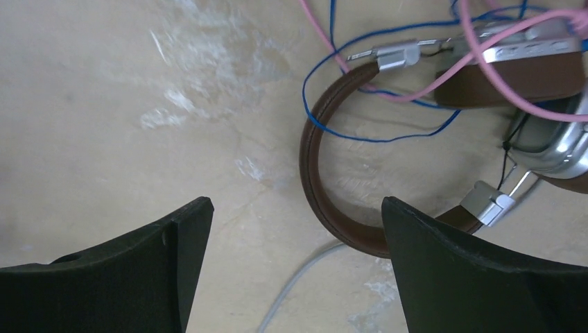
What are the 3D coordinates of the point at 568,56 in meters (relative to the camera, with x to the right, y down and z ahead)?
(0.146, -0.062, 0.162)

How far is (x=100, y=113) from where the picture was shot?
21.8 cm

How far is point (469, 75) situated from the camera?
174 millimetres

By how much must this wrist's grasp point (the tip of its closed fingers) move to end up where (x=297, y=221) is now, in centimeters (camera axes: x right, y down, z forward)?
(0.0, 2.6, 9.8)

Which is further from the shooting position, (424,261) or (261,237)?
(261,237)

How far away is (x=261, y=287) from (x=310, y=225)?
71mm

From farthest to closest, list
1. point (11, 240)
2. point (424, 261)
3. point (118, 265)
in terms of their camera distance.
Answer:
1. point (11, 240)
2. point (424, 261)
3. point (118, 265)

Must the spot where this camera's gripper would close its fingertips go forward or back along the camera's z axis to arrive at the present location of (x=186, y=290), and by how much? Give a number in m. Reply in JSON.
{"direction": "back", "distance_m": 0.034}

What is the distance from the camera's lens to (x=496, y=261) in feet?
0.23

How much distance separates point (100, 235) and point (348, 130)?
215 mm

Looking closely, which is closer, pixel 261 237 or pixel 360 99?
pixel 360 99

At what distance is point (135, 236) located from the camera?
0.307ft

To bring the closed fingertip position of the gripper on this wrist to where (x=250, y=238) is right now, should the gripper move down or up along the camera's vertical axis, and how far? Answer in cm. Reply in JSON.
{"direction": "down", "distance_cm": 4.0}

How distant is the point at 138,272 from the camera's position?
0.268ft

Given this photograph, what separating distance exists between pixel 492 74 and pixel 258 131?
0.501 ft

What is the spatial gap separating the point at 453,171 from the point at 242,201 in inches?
6.86

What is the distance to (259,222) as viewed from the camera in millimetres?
245

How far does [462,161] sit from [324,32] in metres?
0.15

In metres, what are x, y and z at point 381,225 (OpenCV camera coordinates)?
(0.069, 0.045, 0.253)

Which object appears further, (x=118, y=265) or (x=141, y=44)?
(x=141, y=44)

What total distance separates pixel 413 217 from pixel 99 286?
98 mm

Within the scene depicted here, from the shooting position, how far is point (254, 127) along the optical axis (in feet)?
0.75

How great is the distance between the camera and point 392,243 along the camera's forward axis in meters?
0.14

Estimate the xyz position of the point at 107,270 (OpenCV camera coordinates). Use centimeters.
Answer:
(-4.4, 2.3, 6.9)

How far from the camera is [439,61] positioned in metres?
0.21

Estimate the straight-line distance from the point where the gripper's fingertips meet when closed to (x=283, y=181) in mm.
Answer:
90

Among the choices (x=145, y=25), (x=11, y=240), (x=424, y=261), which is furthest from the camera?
(x=11, y=240)
